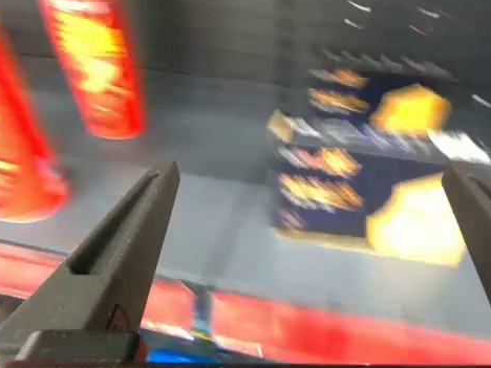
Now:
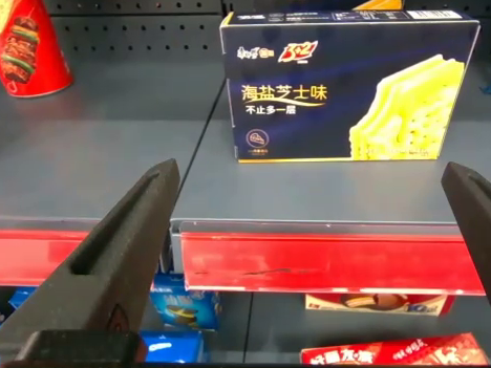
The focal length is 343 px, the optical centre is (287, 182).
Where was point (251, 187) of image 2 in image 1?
[283, 261]
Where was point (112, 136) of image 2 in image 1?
hidden
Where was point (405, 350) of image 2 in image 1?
out of view
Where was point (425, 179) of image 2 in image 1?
[435, 279]
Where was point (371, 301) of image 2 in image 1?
hidden
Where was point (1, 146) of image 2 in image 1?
[86, 185]
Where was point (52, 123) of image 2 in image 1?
[127, 168]
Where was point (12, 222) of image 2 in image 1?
hidden
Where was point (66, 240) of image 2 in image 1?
hidden
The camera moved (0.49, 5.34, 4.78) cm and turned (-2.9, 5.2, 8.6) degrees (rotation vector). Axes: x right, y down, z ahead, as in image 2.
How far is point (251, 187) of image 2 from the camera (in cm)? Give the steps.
Match in image 1: (283, 261)
Lens distortion: small
With the camera's turn undone = (283, 261) rotated by (2.9, -5.2, -8.6) degrees = (263, 245)
Shift in y = 245 - 187 = 58 px
Pixels from centre = 245 - 182 = 63 px
Depth = (focal length * move down - pixels from centre * move ahead) / shift = (343 * 5.34 - 63 * 4.78) / 58 = (1831.62 - 301.14) / 58 = 1530.48 / 58 = 26.4 cm
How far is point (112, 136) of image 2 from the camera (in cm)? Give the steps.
Match in image 1: hidden, so can't triangulate
Depth: about 31.9 cm
